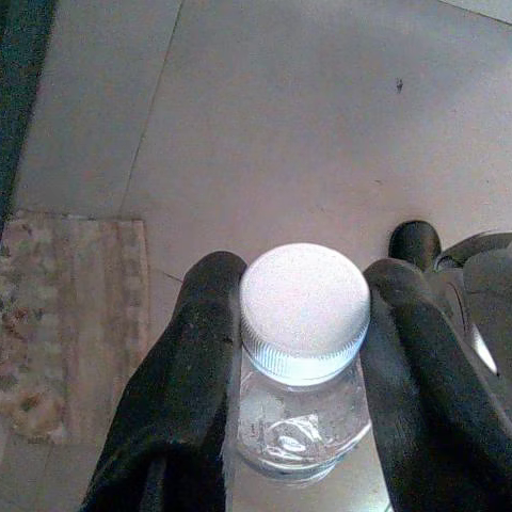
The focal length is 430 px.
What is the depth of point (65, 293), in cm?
72.5
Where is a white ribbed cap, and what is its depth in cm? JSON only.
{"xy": [305, 298], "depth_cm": 8.5}
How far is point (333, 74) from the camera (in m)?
0.593
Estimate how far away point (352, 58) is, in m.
0.585
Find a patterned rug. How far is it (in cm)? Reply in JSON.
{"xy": [70, 276], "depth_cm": 71.7}
